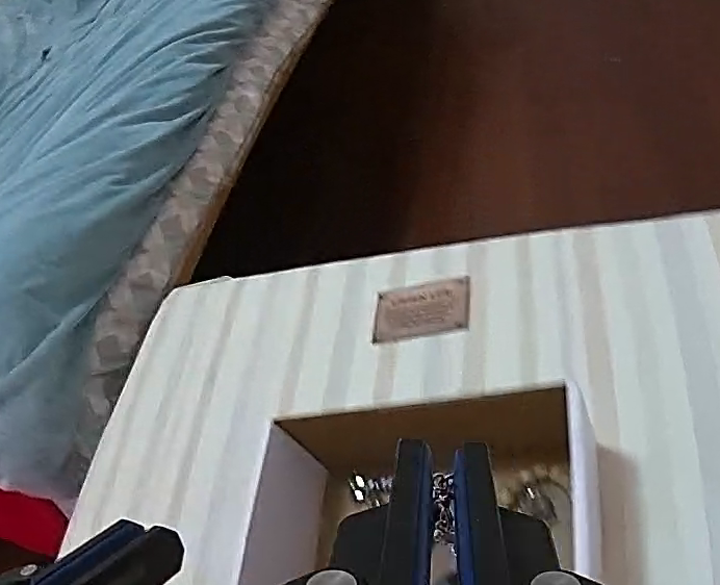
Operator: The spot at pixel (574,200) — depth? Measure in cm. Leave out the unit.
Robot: 110.8
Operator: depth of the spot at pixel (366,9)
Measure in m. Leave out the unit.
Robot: 2.123
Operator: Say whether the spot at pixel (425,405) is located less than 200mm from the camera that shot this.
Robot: No.
